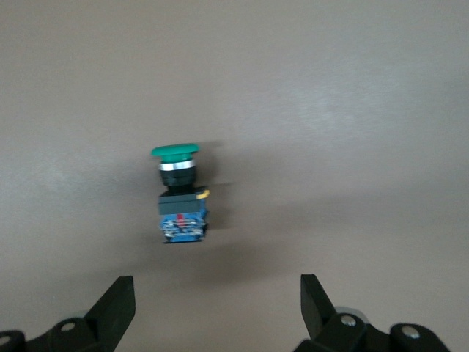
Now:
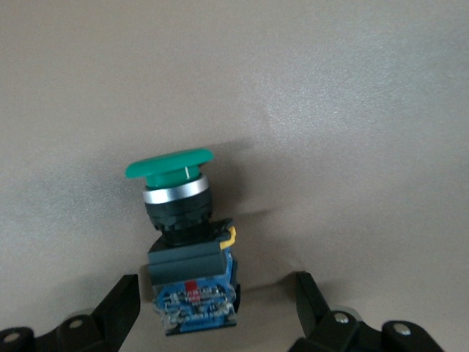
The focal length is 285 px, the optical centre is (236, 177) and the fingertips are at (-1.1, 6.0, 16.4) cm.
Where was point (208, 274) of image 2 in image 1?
[189, 211]
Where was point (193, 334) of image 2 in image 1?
[178, 243]
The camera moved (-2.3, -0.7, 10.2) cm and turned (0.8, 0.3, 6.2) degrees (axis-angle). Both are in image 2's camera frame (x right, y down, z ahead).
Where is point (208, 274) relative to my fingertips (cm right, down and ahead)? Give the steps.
Same point in image 1: (189, 211)
Lens distortion: small
With the camera's turn undone = (189, 211) rotated by (-0.8, -0.3, -6.2) degrees = (192, 220)
Shift in y = 220 − 274 = -54 px
Pixels from centre = 220 − 177 = 43 px
Depth = (focal length × move down − pixels from centre × move ahead) ÷ shift = (285 × (-0.7) − 43 × 10.2) ÷ (-54) = (-199.5 − 438.6) ÷ (-54) = -638.1 ÷ (-54) = 11.8 cm
Right of the camera = (x − centre x) × depth ÷ focal length = (208 − 236) × 11.8 ÷ 285 = -1.2 cm
Down from the camera = (y − centre y) × depth ÷ focal length = (274 − 177) × 11.8 ÷ 285 = 4.0 cm
Offset = (right, down, depth) − fingertips = (-1.2, 4.0, 11.8) − (-1.1, 6.0, 16.4) = (-0.1, -2.0, -4.6) cm
Between the fingers? no
